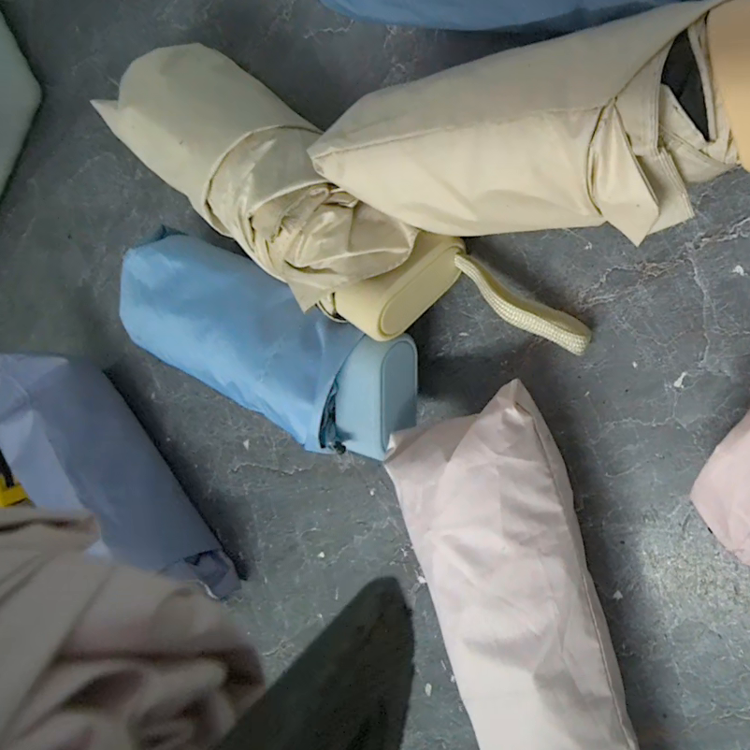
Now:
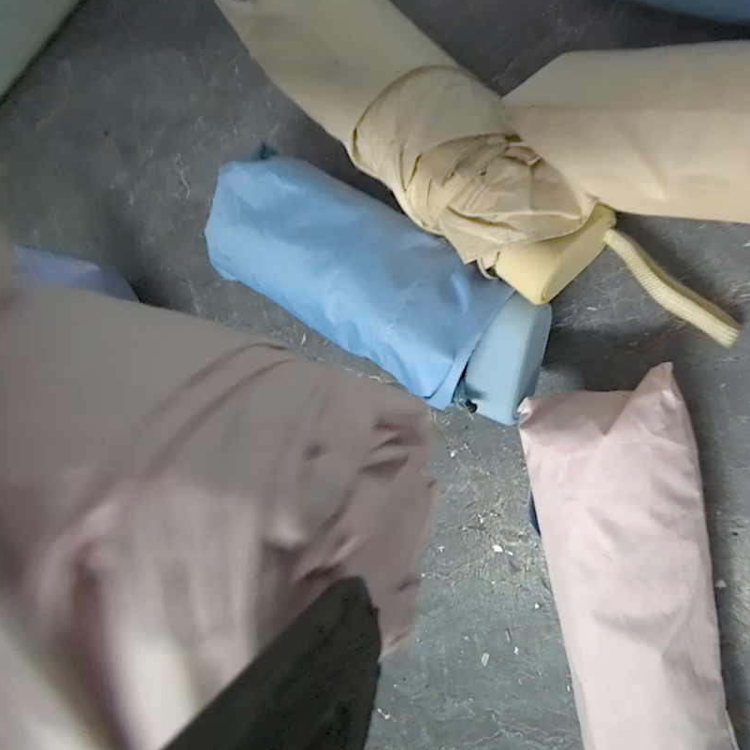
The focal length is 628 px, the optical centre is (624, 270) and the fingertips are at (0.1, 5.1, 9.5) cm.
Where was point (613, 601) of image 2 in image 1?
[481, 626]
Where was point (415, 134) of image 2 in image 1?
[246, 197]
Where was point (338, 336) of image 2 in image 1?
[232, 395]
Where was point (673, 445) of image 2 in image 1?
[523, 462]
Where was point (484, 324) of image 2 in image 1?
[337, 366]
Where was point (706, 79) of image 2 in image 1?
[473, 95]
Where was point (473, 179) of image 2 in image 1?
[301, 230]
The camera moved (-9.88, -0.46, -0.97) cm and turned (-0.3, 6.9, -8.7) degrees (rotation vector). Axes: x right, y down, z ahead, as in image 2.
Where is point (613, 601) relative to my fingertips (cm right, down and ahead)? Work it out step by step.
Match in image 1: (481, 626)
Lens distortion: small
With the camera's turn undone = (481, 626) rotated by (0.3, -6.9, 8.7) degrees = (345, 604)
Shift in x = 345 − 613 = -268 px
Pixels from centre = 345 − 624 = -279 px
Depth = (focal length × move right − pixels from centre × move ahead) ÷ shift = (628 × (-9.88) − (-279) × (-0.97)) ÷ (-268) = (-6204.64 − 270.63) ÷ (-268) = -6475.27 ÷ (-268) = 24.2 cm
Right of the camera ≈ -0.4 cm
Down from the camera ≈ 11.9 cm
Offset = (right, down, depth) − fingertips = (-0.4, 11.9, 24.2) − (0.1, 5.1, 9.5) = (-0.5, 6.8, 14.7) cm
Between the fingers? no
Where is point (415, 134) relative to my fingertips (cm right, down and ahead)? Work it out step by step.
Match in image 1: (246, 197)
Lens distortion: small
With the camera's turn undone = (246, 197) rotated by (0.3, -6.9, 8.7) degrees = (152, 120)
Shift in x = 152 − 415 = -263 px
Pixels from centre = 152 − 624 = -472 px
Depth = (focal length × move right − pixels from centre × move ahead) ÷ shift = (628 × (-9.88) − (-472) × (-0.97)) ÷ (-263) = (-6204.64 − 457.84) ÷ (-263) = -6662.48 ÷ (-263) = 25.3 cm
Right of the camera ≈ -8.4 cm
Down from the camera ≈ -5.1 cm
Offset = (right, down, depth) − fingertips = (-8.4, -5.1, 25.3) − (0.1, 5.1, 9.5) = (-8.5, -10.2, 15.8) cm
Between the fingers? no
